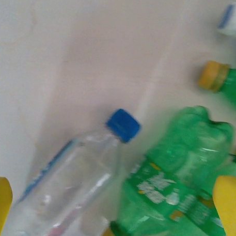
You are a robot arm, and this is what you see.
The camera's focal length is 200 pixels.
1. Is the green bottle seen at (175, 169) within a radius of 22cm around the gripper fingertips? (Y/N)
Y
